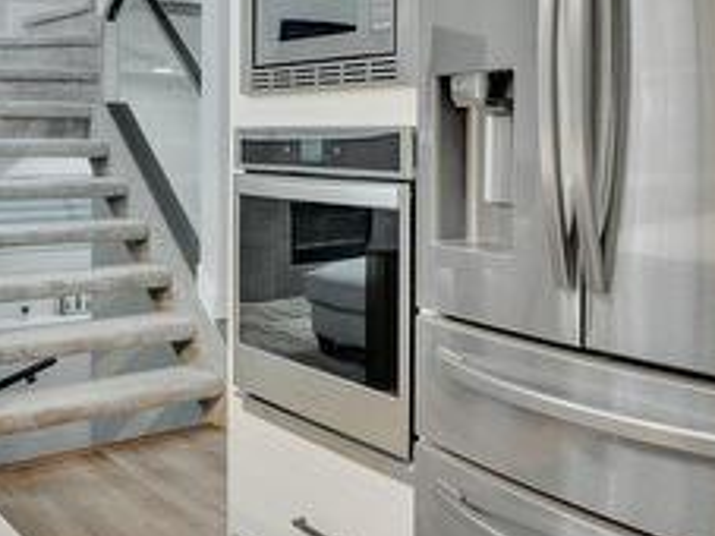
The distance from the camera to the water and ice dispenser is 2.08 m.
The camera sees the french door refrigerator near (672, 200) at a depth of 1.65 m.
